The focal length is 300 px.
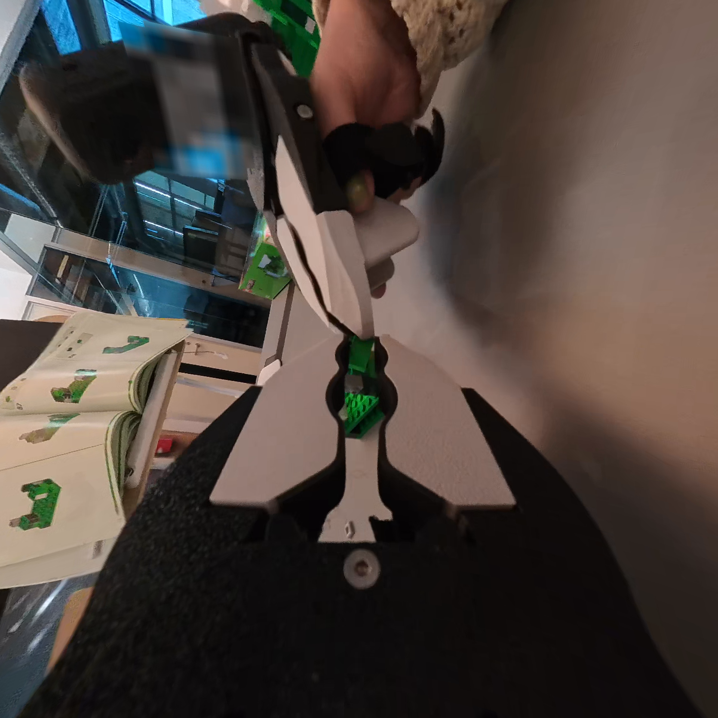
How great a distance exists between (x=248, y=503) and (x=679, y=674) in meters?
0.114

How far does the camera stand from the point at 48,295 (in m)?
3.115

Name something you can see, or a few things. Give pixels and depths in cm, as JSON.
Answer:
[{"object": "green box", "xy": [264, 272], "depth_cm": 54.1}, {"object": "open instruction booklet", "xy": [70, 408], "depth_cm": 39.7}]

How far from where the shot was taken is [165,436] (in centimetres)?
217.7

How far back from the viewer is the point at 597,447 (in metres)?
0.100

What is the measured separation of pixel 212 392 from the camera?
3.663 metres

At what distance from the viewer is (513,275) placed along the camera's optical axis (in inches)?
5.62

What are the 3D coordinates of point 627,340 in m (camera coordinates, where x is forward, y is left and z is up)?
(0.099, -0.088, 0.006)

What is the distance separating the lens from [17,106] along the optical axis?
305.2cm

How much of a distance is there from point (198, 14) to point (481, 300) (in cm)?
509.4

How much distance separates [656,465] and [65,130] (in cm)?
24.2

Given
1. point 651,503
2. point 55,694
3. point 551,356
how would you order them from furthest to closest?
1. point 551,356
2. point 651,503
3. point 55,694

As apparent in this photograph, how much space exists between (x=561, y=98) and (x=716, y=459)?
0.524 feet

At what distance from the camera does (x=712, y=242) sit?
86mm

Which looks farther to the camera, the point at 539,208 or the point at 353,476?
the point at 353,476

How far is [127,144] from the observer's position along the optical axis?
0.466 ft

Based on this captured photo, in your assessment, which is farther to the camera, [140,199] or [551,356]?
[140,199]

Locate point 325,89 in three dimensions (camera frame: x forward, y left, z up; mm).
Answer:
(142, 16, 127)
